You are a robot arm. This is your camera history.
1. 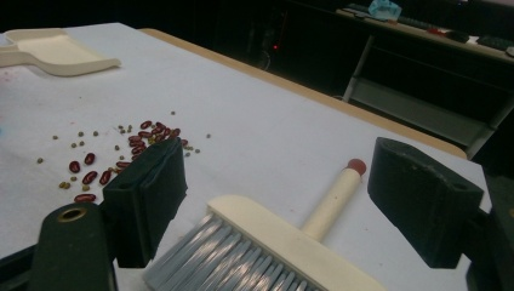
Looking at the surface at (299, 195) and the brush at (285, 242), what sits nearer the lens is the brush at (285, 242).
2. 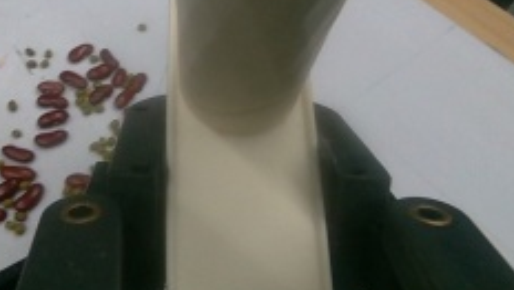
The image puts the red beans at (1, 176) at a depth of 0.212 meters.
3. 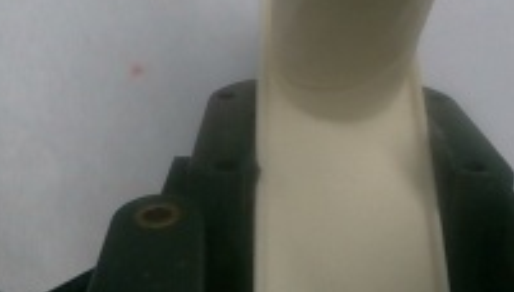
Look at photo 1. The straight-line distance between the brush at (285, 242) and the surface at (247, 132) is 0.174 meters.
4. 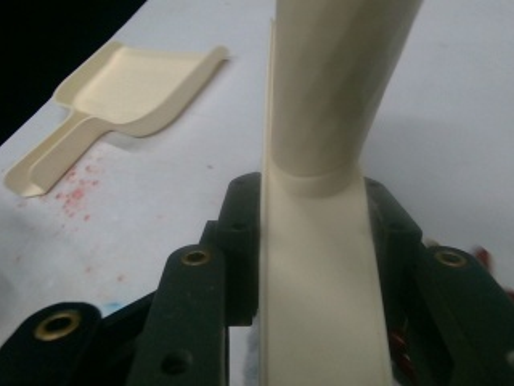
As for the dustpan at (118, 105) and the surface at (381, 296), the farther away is the dustpan at (118, 105).
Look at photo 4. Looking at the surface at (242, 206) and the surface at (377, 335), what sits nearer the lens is the surface at (377, 335).
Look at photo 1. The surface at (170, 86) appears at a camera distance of 0.420 meters.
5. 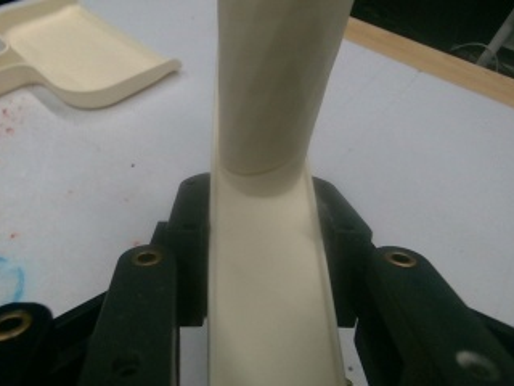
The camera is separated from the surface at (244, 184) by 0.095 meters.
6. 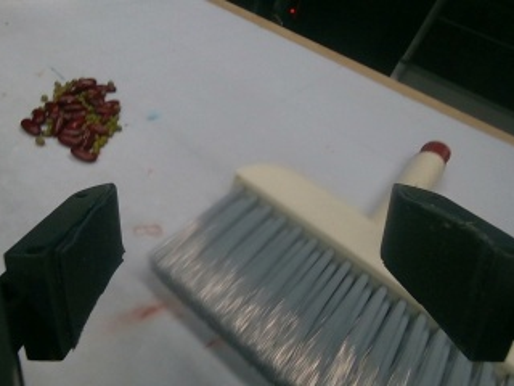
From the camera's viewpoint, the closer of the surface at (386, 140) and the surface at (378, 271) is the surface at (378, 271).
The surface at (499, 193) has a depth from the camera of 0.306 meters.
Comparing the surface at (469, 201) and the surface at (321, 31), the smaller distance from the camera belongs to the surface at (469, 201).
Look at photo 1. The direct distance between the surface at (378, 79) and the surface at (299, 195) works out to 1.528 meters.
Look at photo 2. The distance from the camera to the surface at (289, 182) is 0.088 meters.
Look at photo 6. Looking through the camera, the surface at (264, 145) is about 0.261 meters away.
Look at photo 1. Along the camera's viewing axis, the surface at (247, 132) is 0.352 meters out.
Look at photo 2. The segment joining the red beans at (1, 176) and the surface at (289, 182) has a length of 0.177 meters.
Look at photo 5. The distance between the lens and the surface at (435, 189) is 0.257 meters.
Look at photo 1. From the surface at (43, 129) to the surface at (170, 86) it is 0.181 meters.
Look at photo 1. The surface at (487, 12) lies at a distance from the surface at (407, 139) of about 1.525 meters.
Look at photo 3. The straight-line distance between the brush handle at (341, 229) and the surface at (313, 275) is 0.008 meters.
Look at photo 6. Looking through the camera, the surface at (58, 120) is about 0.210 meters away.
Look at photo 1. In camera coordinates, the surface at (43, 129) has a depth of 0.285 meters.
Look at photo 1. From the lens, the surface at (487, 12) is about 1.377 meters away.
